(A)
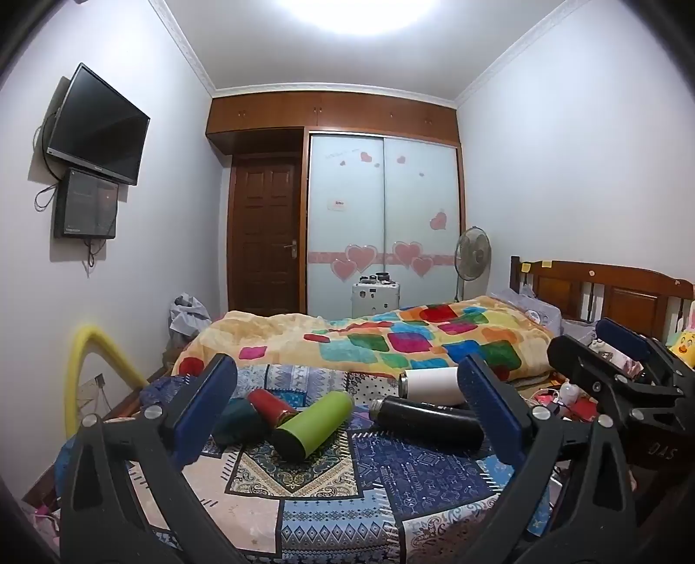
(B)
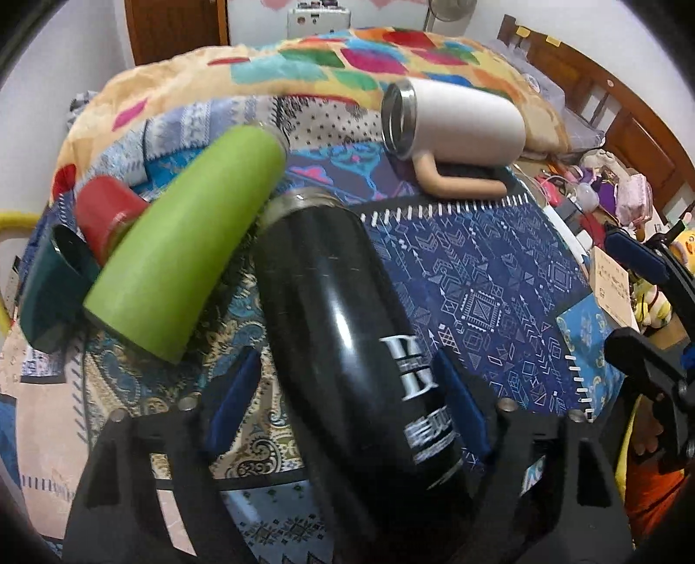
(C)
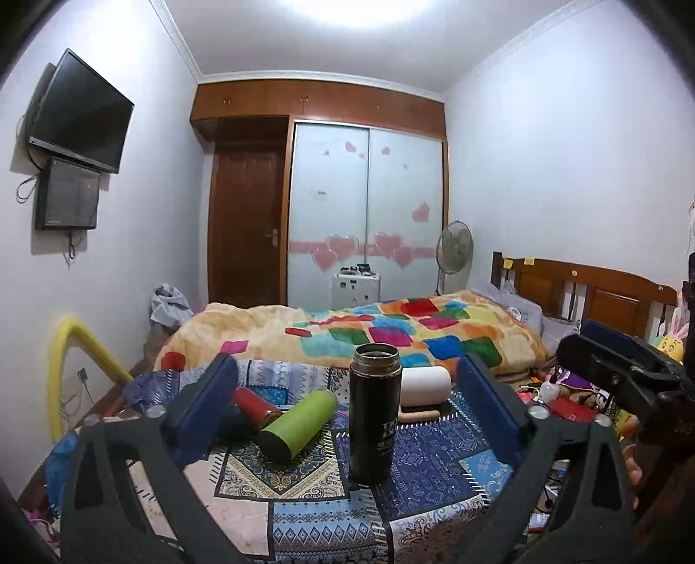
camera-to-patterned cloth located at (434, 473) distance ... 31 centimetres.
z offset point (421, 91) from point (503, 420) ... 214 centimetres.
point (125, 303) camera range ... 124 centimetres.
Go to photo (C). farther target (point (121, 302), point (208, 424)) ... Point (121, 302).
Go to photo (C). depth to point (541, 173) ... 124 centimetres.
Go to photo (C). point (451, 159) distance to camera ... 234 centimetres.
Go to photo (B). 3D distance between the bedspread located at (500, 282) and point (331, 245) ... 14 centimetres.
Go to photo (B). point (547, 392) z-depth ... 13 centimetres.
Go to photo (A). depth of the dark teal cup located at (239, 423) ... 36 centimetres.
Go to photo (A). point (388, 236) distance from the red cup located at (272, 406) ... 213 centimetres.
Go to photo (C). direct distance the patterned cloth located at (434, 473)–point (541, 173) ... 171 centimetres.
